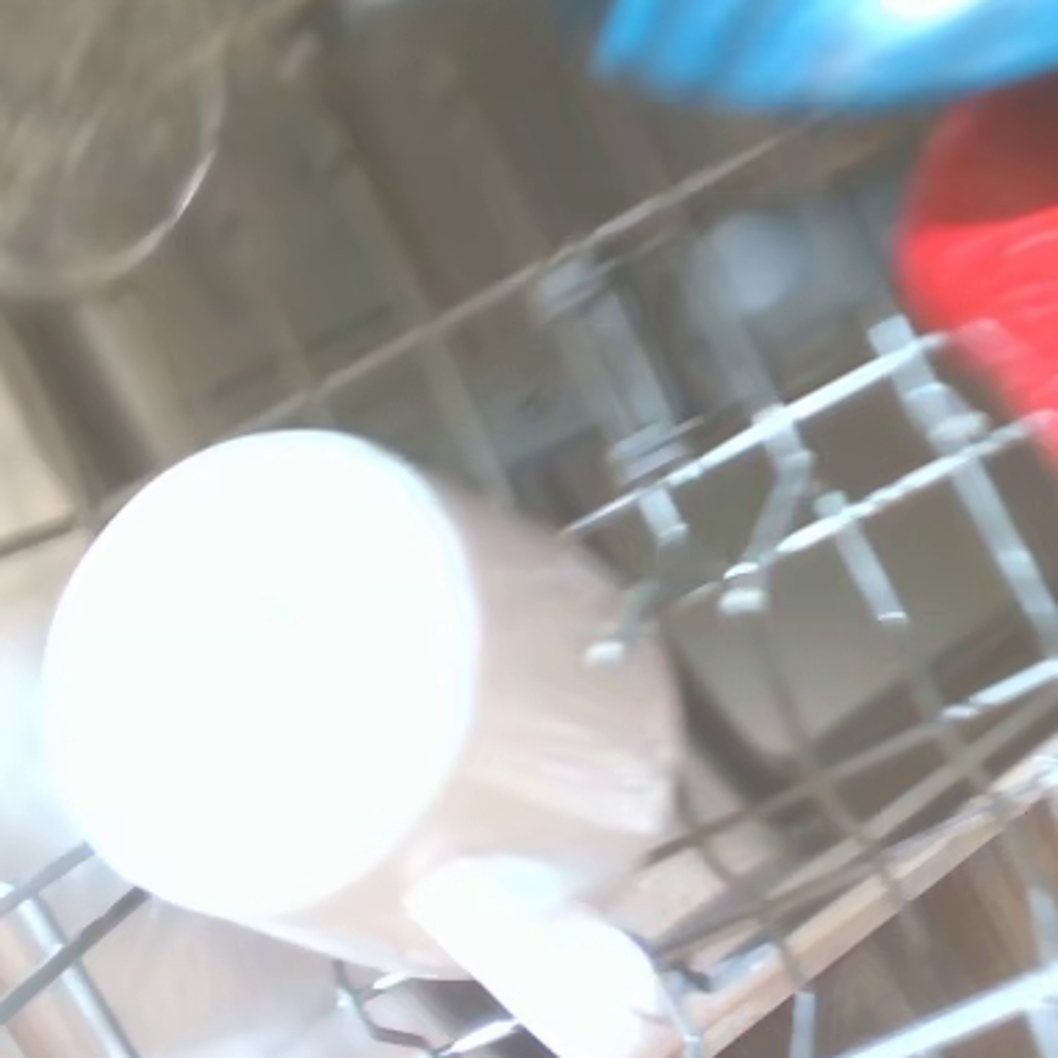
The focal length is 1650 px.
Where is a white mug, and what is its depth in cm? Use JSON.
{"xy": [344, 727], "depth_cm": 28.9}
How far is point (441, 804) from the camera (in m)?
0.290
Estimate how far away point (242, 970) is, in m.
0.475
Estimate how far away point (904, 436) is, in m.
0.406
